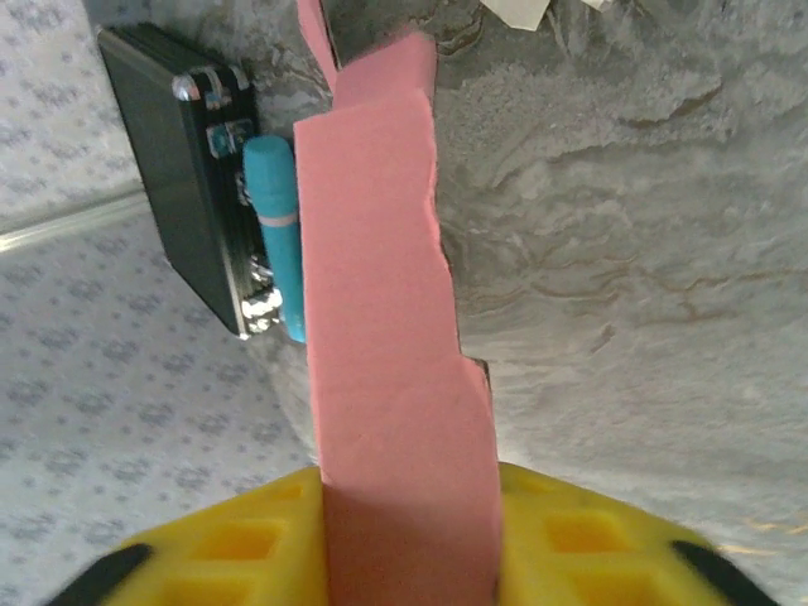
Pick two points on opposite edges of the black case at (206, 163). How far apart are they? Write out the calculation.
Actual size ~ 32.2 cm
Edge pixels: (164, 32), (260, 331)
Apparent size = sqrt((260 - 164)**2 + (331 - 32)**2) = 314 px
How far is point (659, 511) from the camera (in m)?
0.287
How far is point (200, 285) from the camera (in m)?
0.599
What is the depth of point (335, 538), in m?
0.078
